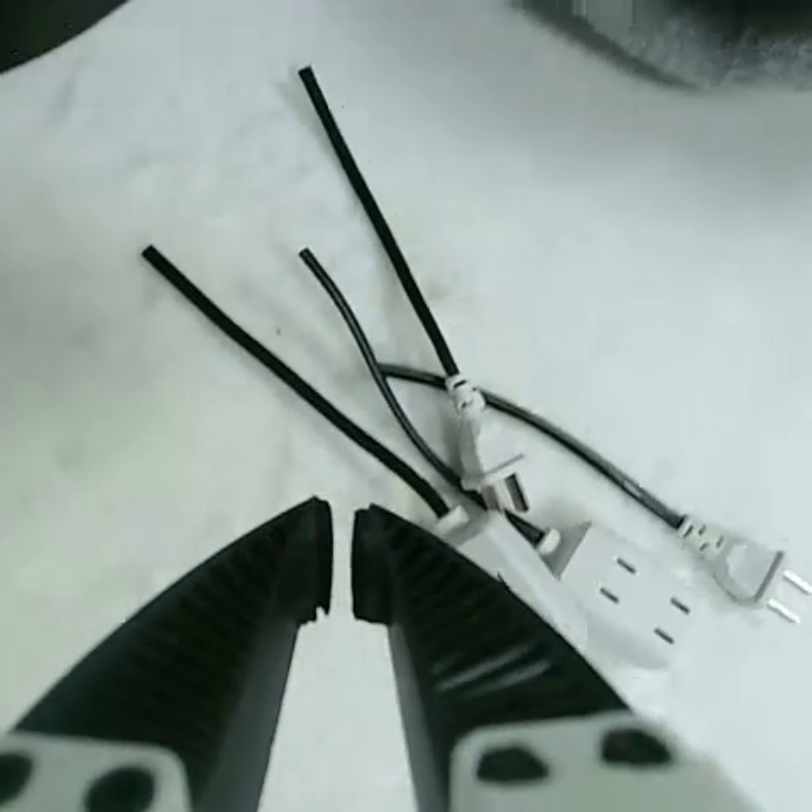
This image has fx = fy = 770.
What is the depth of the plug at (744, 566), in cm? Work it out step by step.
Actual size ≈ 2.3 cm
Edge pixels: (733, 599), (753, 542)
Size in pixels = √((753 − 733)² + (599 − 542)²) = 60 px
Depth = focal length × actual size ÷ size in pixels = 770 × 2.3 ÷ 60 = 29.5 cm
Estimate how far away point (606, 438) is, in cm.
28.7
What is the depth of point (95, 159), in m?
0.26
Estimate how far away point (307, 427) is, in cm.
25.9
